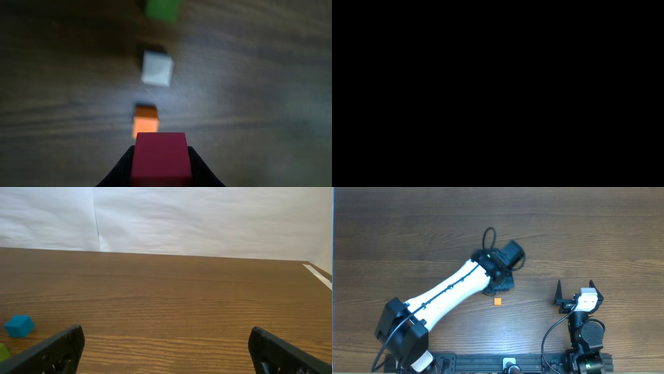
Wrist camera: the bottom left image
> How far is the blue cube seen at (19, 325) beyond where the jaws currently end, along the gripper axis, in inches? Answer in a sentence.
The along-axis distance from the fingertips to the blue cube seen at (19, 325) works out to 6 in.
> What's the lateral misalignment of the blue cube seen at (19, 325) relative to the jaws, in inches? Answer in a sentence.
To line the gripper up with the blue cube seen at (19, 325), it needs to move 10 in to the left.
